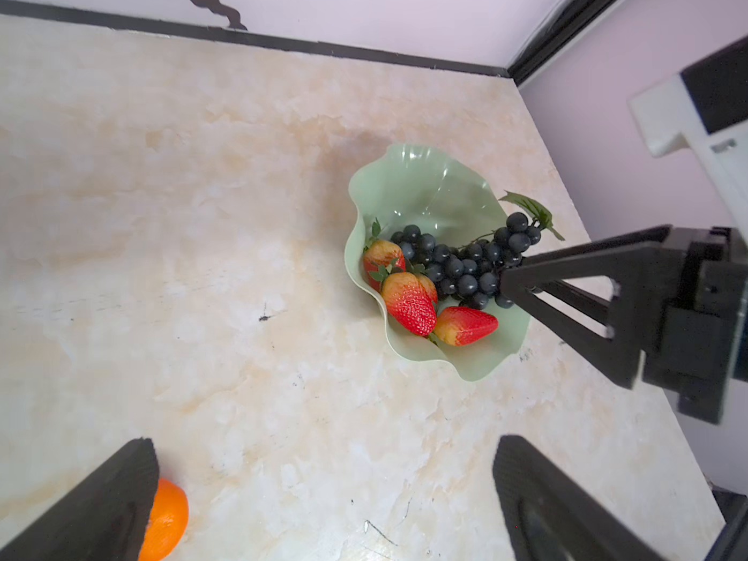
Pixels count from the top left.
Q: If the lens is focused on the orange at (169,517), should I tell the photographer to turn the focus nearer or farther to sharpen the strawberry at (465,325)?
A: farther
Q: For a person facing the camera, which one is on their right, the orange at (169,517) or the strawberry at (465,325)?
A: the orange
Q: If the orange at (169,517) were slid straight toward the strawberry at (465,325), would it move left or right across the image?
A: right
